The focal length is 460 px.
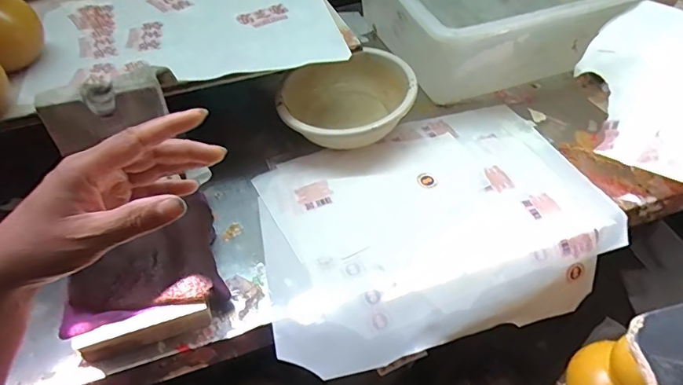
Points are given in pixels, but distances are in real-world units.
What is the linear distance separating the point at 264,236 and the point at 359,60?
12.28 inches

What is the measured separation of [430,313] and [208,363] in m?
0.240

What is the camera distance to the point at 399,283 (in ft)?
1.676

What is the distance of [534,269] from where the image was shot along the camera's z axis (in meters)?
0.542

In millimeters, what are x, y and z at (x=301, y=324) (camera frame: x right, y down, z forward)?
(-41, 136, 478)

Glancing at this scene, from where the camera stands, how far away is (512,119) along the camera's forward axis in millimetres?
697

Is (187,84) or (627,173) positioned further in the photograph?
(627,173)

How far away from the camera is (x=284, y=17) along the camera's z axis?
646 millimetres

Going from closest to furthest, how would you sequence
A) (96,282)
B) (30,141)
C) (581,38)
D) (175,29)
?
1. (96,282)
2. (30,141)
3. (175,29)
4. (581,38)

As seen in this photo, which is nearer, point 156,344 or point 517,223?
point 156,344

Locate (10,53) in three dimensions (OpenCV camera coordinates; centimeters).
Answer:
(-40.8, -17.1, 57.0)

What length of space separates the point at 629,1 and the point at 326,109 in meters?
0.468

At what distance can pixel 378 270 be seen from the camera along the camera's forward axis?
1.718ft

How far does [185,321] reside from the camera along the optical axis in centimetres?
45.1

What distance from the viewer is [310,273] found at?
518 millimetres

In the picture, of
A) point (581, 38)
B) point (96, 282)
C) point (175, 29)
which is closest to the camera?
point (96, 282)

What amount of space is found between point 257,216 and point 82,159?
0.304m

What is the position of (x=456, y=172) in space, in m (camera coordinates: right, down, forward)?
(0.153, -0.027, 0.616)

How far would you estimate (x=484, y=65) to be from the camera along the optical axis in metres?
0.675

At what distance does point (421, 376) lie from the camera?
3.387 feet

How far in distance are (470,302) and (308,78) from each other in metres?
0.384

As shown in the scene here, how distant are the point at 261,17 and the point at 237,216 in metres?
0.276
